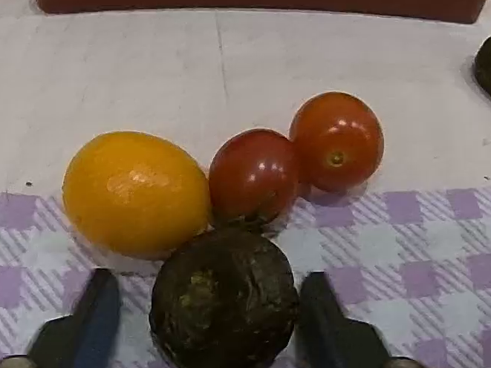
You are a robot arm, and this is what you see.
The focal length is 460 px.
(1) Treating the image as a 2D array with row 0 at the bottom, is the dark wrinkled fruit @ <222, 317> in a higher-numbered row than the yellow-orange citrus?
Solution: no
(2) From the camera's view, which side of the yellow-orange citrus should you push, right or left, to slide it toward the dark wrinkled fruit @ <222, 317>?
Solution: left
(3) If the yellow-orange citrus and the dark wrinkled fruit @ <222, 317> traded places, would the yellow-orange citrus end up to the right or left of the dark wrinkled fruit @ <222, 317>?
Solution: right
